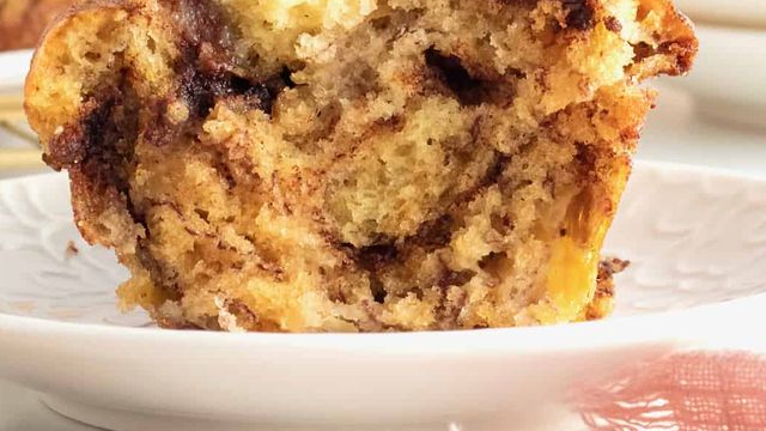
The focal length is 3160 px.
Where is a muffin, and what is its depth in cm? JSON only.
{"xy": [354, 131], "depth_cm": 38.0}
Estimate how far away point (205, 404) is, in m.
0.344
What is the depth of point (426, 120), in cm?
38.1
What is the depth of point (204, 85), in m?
0.376
